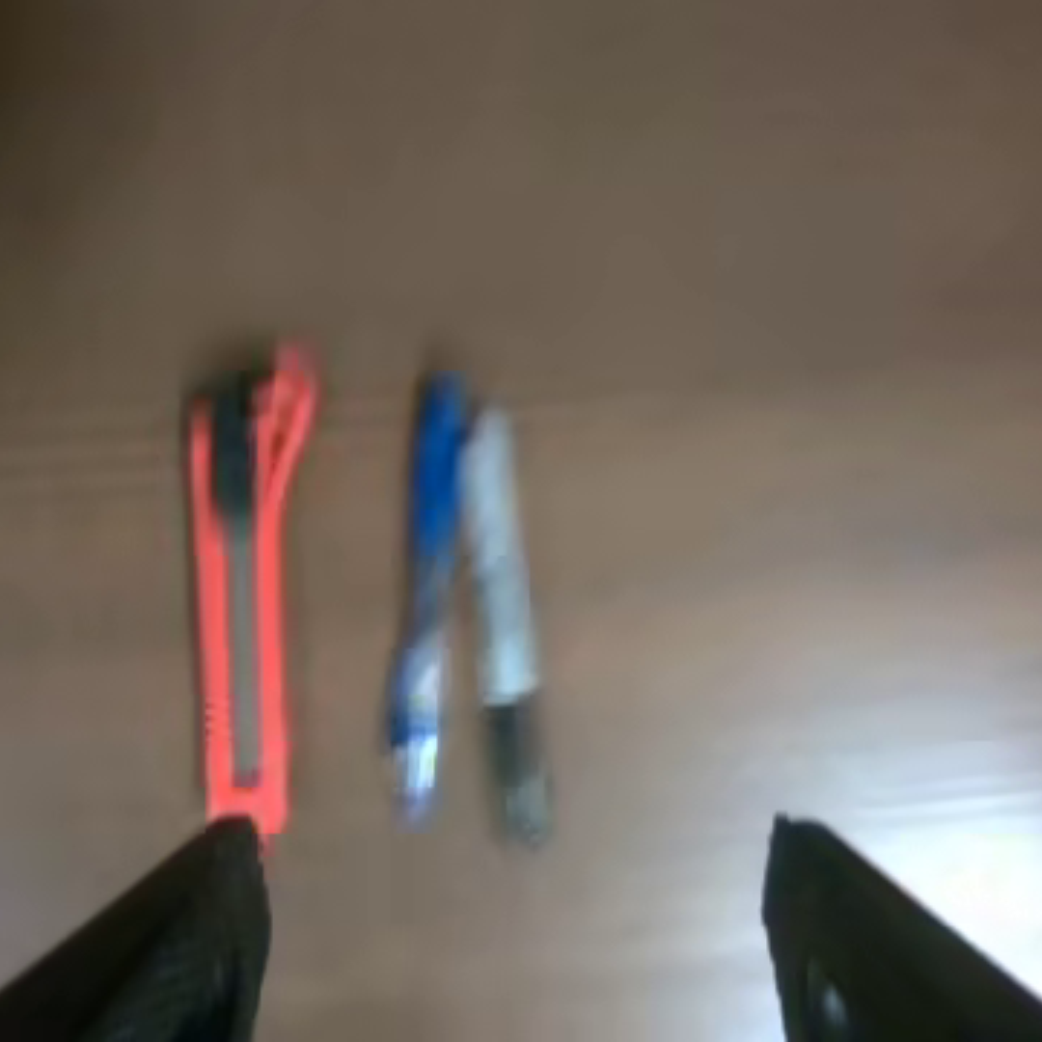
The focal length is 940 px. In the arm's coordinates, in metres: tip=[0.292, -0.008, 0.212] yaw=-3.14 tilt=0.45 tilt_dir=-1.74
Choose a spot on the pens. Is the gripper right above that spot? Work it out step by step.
Pens: pixel (502, 594)
Where the gripper would land: (470, 634)
Gap right in the picture ≈ 0.010 m
Gap up in the picture ≈ 0.014 m
Picture right, in the arm's axes = (cos(yaw), sin(yaw)) = (cos(-3.14), sin(-3.14)) = (-1.000, -0.002)
Picture up, in the arm's axes = (-sin(yaw), cos(yaw)) = (0.002, -1.000)
Move = gap right · picture right + gap up · picture up = 0.010 · (-1.000, -0.002) + 0.014 · (0.002, -1.000) = (-0.010, -0.014) m
New position = tip + move = (0.292, -0.008) + (-0.010, -0.014) = (0.282, -0.022) m
Length of the move = √((-0.010)² + (-0.014)²) = 0.017 m
Lined up (within 0.02 m)? 0.017 < 0.02, so yes
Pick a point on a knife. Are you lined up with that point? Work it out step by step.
Knife: pixel (241, 626)
Where the gripper would land: (470, 634)
Gap right in the picture ≈ -0.074 m
Gap up in the picture ≈ 0.003 m
Picture right, in the arm's axes = (cos(yaw), sin(yaw)) = (cos(-3.14), sin(-3.14)) = (-1.000, -0.002)
Picture up, in the arm's axes = (-sin(yaw), cos(yaw)) = (0.002, -1.000)
Move = gap right · picture right + gap up · picture up = -0.074 · (-1.000, -0.002) + 0.003 · (0.002, -1.000) = (0.074, -0.003) m
New position = tip + move = (0.292, -0.008) + (0.074, -0.003) = (0.366, -0.011) m
Length of the move = √(0.074² + (-0.003)²) = 0.074 m
Lined up (within 0.02 m)? 0.074 ≥ 0.02, so no
